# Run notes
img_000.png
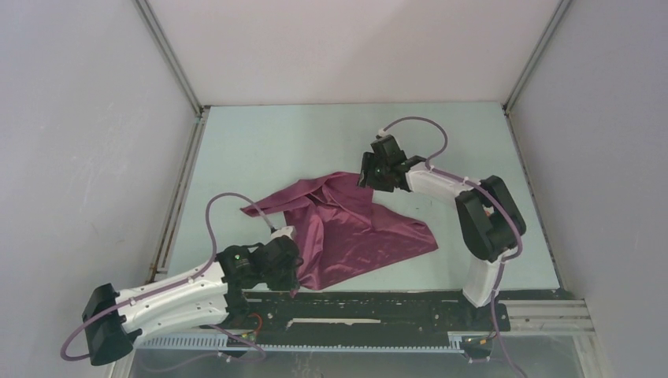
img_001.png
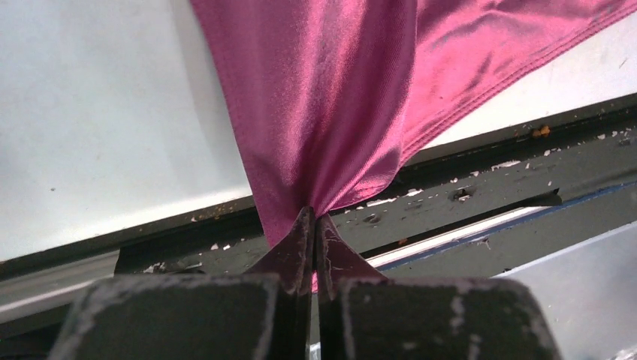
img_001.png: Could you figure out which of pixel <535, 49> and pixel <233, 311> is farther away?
pixel <535, 49>
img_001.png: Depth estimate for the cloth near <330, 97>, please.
15.2 cm
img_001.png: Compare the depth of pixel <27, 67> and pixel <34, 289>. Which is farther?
pixel <34, 289>
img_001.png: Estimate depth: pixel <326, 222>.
12.7 cm
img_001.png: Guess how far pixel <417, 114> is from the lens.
18.2 cm
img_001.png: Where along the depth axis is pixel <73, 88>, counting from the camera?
12.2 cm
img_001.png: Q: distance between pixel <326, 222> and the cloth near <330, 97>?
6.1 cm
